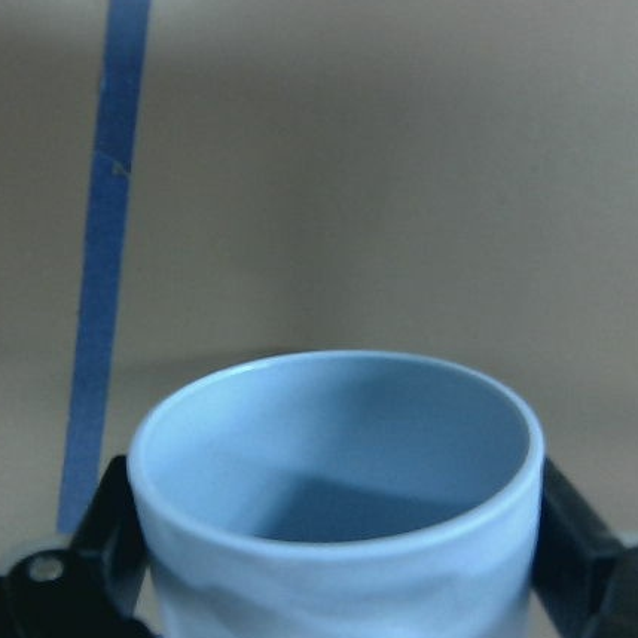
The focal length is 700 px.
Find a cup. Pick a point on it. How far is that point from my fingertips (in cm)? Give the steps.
Where the fingertips would meet: pixel (328, 481), depth ≈ 15.9 cm
Cup: pixel (336, 501), depth ≈ 16.8 cm
Ahead = object depth - fingertip depth = 16.8 - 15.9 = 0.9 cm
Right of the fingertips ≈ 0.3 cm
Down from the fingertips ≈ 0.7 cm
Straight-line distance = √(ahead² + right² + down²) = √(0.9² + 0.3² + 0.7²) = 1.2 cm
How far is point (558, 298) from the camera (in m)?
0.19
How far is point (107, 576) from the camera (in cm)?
11.3
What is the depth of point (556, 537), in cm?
12.3
